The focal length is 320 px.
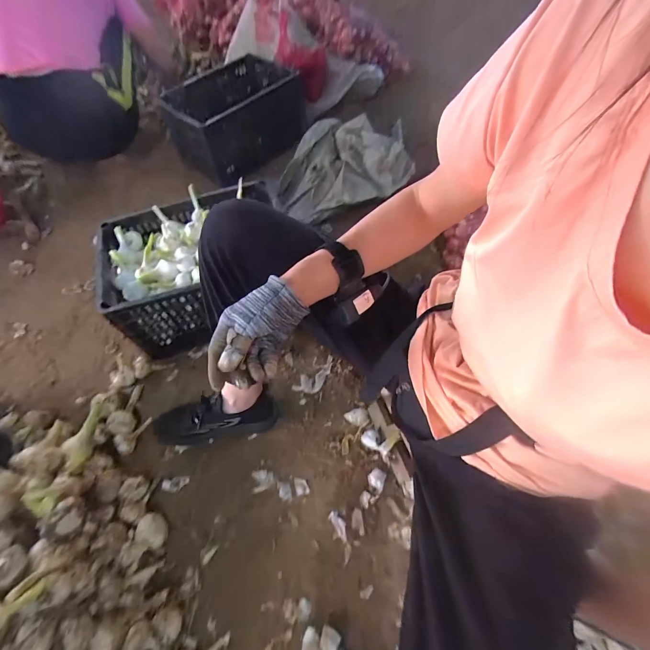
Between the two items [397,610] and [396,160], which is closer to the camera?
[397,610]

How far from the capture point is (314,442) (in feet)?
2.38

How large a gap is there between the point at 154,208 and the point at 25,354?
58.3 centimetres

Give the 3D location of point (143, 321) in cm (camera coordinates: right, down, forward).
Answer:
(-41.7, -0.8, 74.6)

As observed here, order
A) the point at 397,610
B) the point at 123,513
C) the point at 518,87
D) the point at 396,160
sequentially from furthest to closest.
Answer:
the point at 396,160
the point at 123,513
the point at 397,610
the point at 518,87

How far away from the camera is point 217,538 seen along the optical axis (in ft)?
2.08

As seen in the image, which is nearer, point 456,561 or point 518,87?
point 518,87

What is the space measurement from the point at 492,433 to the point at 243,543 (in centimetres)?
52.8

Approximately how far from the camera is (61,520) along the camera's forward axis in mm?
536

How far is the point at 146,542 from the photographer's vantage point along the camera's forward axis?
59.5cm

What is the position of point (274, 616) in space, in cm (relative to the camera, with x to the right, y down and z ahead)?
(-8.8, 51.2, 57.1)

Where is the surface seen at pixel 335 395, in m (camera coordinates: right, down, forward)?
(0.026, 0.169, 0.779)

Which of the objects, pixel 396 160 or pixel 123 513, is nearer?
pixel 123 513

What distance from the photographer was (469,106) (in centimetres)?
26.9

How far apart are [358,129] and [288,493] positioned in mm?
1160

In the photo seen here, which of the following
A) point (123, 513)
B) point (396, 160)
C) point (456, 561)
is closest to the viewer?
point (456, 561)

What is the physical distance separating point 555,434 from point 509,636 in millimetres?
234

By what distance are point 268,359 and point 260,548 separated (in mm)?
453

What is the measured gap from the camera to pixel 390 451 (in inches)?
26.75

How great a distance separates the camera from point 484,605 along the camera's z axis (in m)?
0.33

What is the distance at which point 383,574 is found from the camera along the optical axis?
0.59 metres

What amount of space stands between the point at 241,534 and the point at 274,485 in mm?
104

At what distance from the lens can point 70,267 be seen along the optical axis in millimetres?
1350
